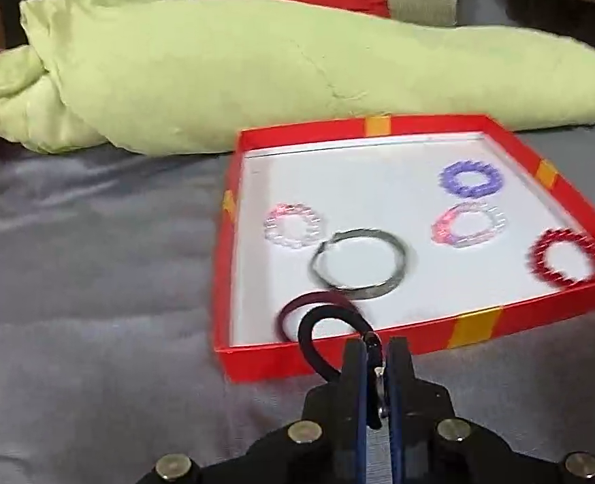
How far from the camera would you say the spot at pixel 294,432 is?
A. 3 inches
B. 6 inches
A
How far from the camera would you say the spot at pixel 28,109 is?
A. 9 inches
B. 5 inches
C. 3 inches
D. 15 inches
D
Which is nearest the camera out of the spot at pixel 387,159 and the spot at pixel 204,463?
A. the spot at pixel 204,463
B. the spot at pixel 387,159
A
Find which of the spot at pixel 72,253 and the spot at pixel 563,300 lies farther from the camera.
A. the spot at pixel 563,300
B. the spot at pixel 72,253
B
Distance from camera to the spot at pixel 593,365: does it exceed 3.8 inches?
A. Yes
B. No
A
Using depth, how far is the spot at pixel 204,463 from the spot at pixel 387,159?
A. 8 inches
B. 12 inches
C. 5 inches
B
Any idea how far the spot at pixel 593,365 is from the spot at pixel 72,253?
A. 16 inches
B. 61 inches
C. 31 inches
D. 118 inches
A
